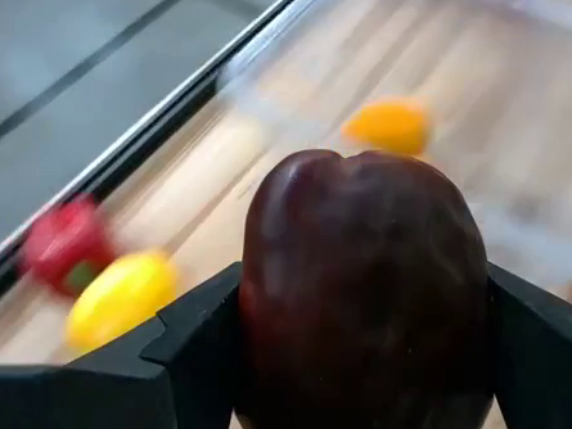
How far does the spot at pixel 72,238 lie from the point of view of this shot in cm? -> 33.4 cm.
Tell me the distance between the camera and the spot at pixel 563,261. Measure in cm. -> 33.7 cm.
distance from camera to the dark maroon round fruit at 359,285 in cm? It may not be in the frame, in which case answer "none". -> 7.9 cm.
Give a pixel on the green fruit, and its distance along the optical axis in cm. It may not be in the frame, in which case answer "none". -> none
